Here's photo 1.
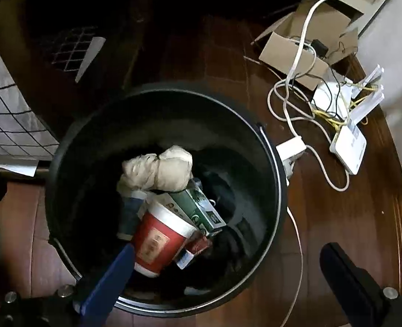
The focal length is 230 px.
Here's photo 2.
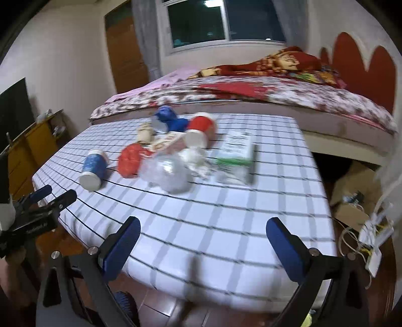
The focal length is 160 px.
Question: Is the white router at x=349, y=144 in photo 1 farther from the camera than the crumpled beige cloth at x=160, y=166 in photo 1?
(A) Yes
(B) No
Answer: A

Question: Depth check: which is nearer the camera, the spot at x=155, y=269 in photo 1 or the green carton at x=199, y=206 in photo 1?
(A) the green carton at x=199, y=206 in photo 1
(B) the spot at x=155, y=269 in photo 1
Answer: B

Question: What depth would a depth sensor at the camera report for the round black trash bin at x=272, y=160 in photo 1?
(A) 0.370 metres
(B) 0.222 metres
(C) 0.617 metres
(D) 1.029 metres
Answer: B

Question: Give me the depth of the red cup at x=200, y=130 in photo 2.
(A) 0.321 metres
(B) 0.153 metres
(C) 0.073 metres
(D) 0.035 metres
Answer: A

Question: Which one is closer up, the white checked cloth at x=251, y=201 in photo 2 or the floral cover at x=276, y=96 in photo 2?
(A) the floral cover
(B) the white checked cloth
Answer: B

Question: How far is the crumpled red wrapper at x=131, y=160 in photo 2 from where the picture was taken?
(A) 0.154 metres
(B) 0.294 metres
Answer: B

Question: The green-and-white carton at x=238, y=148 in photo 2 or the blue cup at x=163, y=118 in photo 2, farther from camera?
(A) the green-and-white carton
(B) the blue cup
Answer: B

